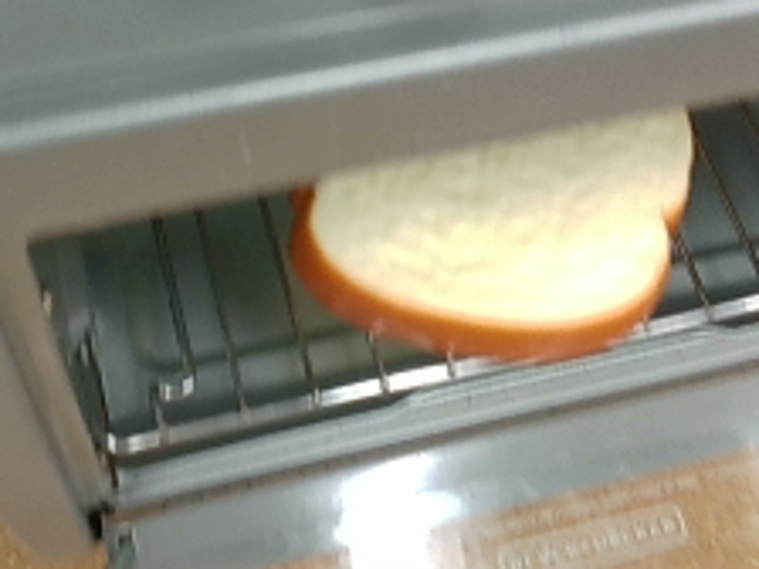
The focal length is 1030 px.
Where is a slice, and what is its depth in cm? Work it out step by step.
Pixel: (520, 248)
Edge pixels: (313, 294), (678, 220)
Span in pixels = √((678 − 313)² + (294 − 220)²) = 372 px
Real span ≈ 9.5 cm
Distance from the camera = focal length × real span / span in pixels = 1030 × 9.5 / 372 = 26.3 cm
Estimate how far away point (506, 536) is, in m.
0.316
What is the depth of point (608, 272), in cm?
25.5
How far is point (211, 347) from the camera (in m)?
0.328
